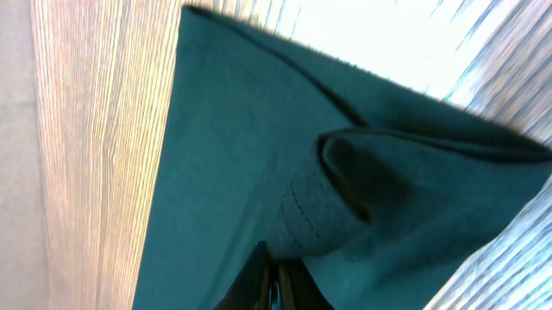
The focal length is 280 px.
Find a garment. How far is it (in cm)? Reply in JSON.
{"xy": [415, 186], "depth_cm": 13.3}
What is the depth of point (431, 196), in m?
0.131
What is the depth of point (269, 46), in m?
0.163
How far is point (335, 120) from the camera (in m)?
0.149
